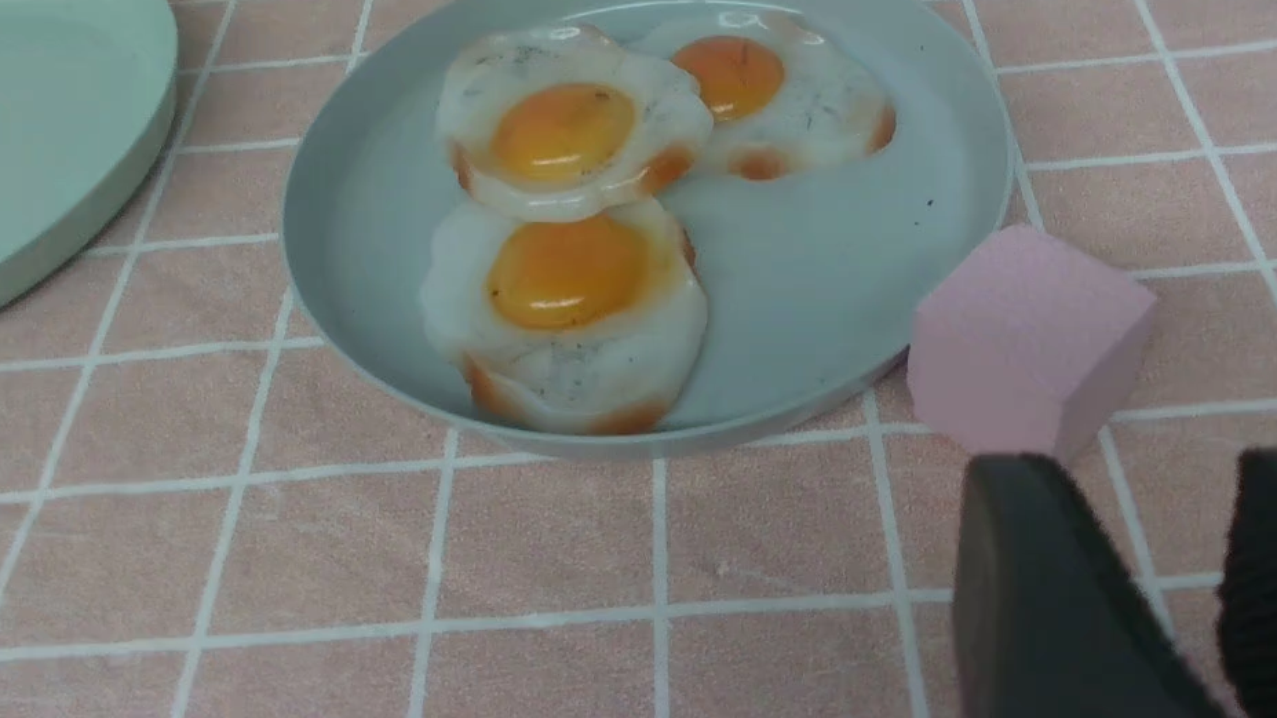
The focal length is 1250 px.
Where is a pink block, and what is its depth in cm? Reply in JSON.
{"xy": [1024, 338], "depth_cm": 24.4}
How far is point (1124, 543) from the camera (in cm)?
24.9
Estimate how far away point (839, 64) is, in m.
0.356
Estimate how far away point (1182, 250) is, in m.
0.301
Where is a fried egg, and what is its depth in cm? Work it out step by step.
Location: (564, 141)
Edges: (435, 124), (712, 124)
Span in the image = 712 - 435 = 277 px
True span ≈ 7.8 cm
Depth = focal length · true span / span in the image = 1250 · 7.8 / 277 = 35.2 cm
